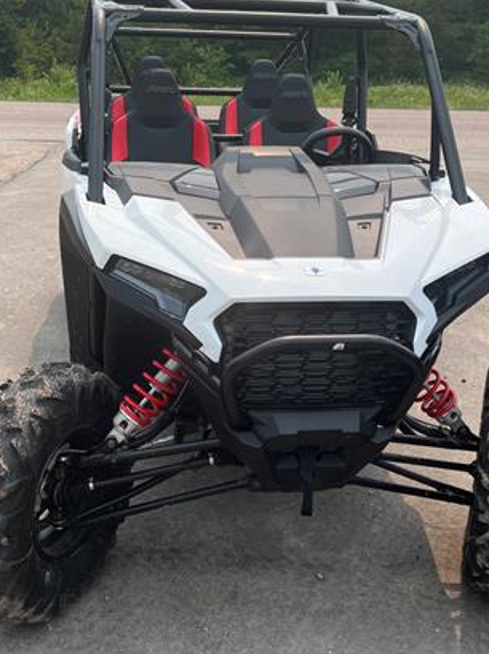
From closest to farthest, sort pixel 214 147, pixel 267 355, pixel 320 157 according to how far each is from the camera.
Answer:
1. pixel 267 355
2. pixel 320 157
3. pixel 214 147

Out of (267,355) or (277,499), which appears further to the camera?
(277,499)

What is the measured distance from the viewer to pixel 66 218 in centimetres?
334

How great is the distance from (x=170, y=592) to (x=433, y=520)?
1070 millimetres

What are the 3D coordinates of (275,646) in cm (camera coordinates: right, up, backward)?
(9, -94, -250)

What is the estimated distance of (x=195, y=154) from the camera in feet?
14.2

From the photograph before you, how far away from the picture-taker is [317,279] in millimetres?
2269

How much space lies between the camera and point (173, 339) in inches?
97.3

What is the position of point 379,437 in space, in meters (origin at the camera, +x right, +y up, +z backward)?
(0.38, -0.31, -2.40)

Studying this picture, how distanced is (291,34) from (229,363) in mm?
3935

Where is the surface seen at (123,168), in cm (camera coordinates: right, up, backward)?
(-45, 60, -310)

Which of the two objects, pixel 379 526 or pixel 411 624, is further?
pixel 379 526

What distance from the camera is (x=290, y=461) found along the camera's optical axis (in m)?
2.35

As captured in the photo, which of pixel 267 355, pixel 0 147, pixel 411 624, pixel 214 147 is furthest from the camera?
pixel 0 147

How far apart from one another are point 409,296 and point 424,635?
41.1 inches

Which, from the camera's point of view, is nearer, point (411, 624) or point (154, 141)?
point (411, 624)

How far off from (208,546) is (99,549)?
423 millimetres

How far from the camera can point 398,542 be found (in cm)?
304

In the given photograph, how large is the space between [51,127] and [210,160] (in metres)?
12.4

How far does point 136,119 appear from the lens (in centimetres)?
427

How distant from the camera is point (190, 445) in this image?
2.58 meters

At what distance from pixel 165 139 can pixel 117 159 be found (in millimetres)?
283

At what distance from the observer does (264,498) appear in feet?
10.7
